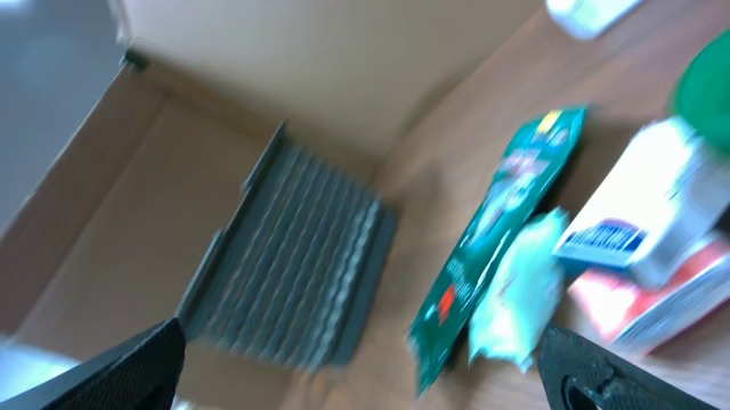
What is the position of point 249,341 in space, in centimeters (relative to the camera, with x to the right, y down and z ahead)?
(-16.9, 20.7, 55.3)

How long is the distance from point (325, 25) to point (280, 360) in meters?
0.634

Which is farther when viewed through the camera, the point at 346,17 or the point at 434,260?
the point at 346,17

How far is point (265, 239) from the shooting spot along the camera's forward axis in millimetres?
600

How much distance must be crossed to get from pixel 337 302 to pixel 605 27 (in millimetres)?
517

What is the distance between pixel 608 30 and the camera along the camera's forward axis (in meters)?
0.384

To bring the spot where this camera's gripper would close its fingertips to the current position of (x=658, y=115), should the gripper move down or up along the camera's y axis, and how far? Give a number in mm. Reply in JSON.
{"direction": "up", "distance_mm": 102}

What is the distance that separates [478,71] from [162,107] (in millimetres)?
842

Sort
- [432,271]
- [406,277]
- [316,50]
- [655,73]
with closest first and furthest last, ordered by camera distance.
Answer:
[655,73]
[432,271]
[406,277]
[316,50]

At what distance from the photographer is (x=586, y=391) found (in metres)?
0.076

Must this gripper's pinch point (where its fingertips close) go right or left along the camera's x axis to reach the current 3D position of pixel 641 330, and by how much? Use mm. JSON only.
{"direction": "right", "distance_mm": 151}

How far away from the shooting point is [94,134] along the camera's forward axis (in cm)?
95.9

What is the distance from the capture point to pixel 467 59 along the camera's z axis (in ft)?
2.327

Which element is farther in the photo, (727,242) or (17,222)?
(17,222)

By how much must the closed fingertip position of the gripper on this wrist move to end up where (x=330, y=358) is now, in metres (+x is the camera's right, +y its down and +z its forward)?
(-0.050, 0.215, 0.500)

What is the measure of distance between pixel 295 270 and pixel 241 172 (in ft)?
1.722

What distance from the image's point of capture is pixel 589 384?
74mm

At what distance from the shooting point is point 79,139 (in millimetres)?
946

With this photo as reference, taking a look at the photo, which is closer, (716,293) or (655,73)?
(716,293)

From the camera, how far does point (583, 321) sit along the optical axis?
0.255m

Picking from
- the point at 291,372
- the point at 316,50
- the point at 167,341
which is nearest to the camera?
the point at 167,341

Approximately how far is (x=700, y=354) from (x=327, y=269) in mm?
509

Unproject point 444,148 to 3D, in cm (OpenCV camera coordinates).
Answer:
(15.0, -10.0, 67.4)

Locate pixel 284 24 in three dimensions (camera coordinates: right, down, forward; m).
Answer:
(-0.164, -0.382, 0.783)

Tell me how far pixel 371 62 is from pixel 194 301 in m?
0.584

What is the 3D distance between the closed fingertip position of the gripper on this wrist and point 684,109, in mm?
175

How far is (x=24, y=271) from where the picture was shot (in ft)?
2.814
